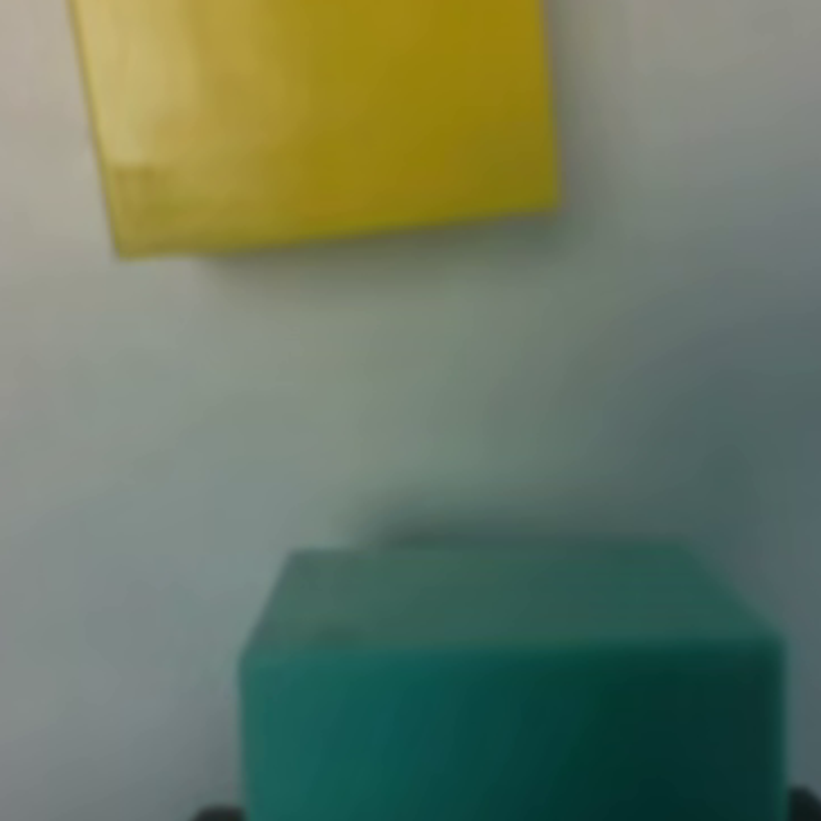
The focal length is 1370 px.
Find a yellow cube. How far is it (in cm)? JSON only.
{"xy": [314, 102], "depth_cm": 11.9}
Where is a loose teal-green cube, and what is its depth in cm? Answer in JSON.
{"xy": [513, 792], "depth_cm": 11.2}
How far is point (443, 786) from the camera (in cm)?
11.1
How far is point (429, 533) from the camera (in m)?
0.153
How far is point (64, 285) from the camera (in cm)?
14.1
